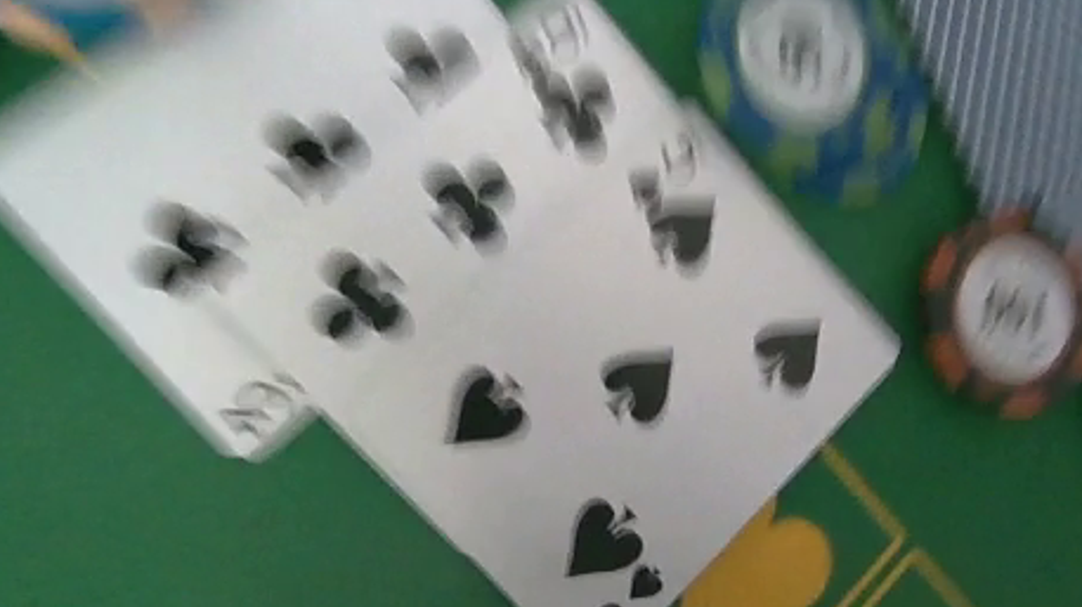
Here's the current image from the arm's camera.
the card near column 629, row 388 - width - 8.5 centimeters
